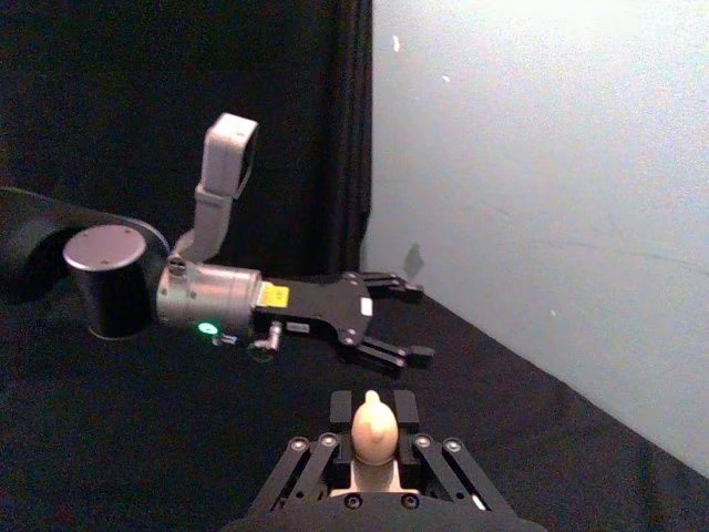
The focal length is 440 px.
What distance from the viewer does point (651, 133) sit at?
0.42 meters

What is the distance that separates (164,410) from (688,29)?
1.990ft

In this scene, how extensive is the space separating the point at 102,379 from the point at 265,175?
558mm

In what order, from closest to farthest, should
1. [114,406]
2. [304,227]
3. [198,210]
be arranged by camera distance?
[198,210], [114,406], [304,227]

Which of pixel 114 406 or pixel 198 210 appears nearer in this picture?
pixel 198 210

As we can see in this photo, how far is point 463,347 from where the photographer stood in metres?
0.60

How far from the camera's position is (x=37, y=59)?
0.73 m

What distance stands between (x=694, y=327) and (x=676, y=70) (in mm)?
236

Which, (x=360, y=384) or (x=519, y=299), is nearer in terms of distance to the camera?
(x=360, y=384)

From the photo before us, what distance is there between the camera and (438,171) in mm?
748

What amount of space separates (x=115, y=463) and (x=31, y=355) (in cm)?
25.6

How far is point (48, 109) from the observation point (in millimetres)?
754

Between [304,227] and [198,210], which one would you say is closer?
[198,210]

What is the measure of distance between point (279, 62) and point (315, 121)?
0.443 feet

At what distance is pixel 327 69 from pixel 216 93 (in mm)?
237

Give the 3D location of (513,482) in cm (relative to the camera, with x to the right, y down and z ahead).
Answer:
(14.1, 19.0, 37.9)

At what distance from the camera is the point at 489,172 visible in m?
0.63

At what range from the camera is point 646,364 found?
437 mm

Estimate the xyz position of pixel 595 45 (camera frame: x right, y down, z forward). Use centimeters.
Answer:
(26.1, -23.7, 46.4)

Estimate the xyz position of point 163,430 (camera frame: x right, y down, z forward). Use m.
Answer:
(-0.180, 0.157, 0.413)

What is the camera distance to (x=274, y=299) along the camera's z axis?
14.23 inches

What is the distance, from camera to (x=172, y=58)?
80.4 centimetres

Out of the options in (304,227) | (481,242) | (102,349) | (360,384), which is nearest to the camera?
(360,384)
